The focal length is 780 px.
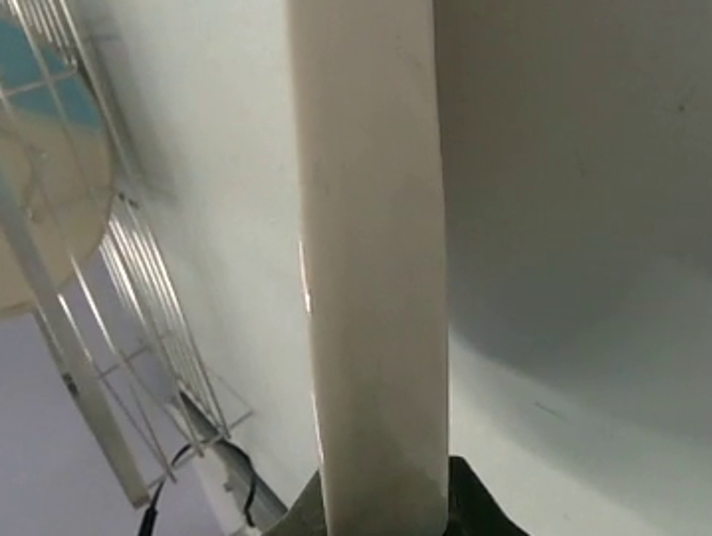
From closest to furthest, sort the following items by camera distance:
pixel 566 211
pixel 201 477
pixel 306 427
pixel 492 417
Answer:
1. pixel 566 211
2. pixel 492 417
3. pixel 306 427
4. pixel 201 477

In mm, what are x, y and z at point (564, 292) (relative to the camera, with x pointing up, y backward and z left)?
(-7, -204, -55)

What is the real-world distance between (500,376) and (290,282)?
7.02 inches

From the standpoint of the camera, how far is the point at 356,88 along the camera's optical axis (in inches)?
3.37

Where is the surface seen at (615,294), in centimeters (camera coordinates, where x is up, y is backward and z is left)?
(-0.7, -18.6, -6.3)

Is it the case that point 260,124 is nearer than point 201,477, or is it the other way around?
point 260,124

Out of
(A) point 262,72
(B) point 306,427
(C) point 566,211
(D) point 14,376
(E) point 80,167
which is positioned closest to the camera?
(C) point 566,211

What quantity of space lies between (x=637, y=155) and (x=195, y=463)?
931 mm

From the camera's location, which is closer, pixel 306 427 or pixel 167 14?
pixel 167 14

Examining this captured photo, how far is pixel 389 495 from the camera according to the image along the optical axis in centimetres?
9.6

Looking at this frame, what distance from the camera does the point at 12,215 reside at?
489 mm

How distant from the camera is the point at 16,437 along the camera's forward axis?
0.900 meters

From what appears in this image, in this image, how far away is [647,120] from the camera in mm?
158

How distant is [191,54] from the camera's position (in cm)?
40.6

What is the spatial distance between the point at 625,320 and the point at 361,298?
0.386 ft

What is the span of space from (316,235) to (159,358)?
0.894 m

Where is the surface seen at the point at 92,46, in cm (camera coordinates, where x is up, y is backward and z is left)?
(15.8, -59.1, 19.0)

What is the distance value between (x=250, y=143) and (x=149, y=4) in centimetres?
11.4

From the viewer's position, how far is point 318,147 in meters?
0.087

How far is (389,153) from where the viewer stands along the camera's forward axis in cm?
8.7

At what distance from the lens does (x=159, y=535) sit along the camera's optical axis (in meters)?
1.012

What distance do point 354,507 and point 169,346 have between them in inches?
31.58

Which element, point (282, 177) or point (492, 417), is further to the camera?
point (282, 177)
